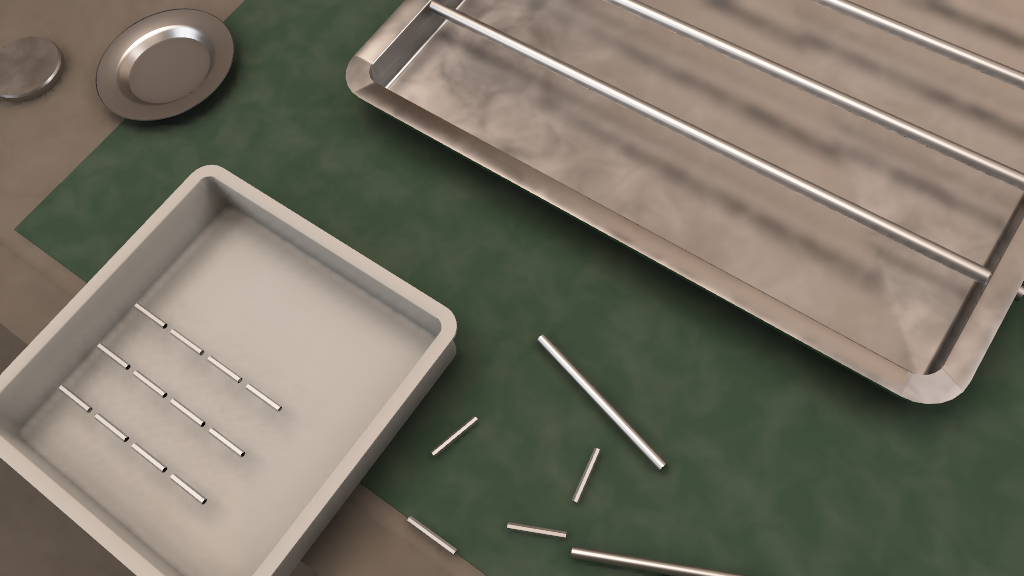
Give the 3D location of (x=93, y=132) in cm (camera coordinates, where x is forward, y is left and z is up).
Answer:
(110.9, 51.9, 19.3)

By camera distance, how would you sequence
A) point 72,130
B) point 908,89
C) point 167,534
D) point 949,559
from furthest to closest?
1. point 72,130
2. point 908,89
3. point 167,534
4. point 949,559

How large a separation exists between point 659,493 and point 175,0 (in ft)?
2.938

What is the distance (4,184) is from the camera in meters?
1.087

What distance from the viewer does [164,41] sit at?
3.794 ft

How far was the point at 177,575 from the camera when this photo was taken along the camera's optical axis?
32.75 inches

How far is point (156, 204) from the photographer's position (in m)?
1.051

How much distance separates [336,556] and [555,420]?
0.248 m

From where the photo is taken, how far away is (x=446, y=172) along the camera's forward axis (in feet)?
3.387

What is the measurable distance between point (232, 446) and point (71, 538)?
3.189 ft

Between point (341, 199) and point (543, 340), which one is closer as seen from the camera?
point (543, 340)

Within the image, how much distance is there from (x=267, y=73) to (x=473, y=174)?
1.022 feet

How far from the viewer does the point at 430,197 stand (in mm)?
1020

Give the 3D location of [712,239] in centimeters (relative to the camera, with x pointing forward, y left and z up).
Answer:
(95.6, -21.4, 5.2)

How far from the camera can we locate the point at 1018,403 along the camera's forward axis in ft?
2.810

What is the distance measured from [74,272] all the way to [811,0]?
2.967 feet

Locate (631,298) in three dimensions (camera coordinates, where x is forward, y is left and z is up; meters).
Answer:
(0.942, -0.126, -0.011)

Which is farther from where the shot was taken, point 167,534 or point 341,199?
point 341,199

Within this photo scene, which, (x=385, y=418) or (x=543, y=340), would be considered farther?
(x=543, y=340)

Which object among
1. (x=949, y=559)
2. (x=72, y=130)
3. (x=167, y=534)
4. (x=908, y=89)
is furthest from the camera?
(x=72, y=130)

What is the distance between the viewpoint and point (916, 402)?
0.812 metres

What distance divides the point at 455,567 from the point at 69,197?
2.112 feet

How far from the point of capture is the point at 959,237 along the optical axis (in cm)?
93.0
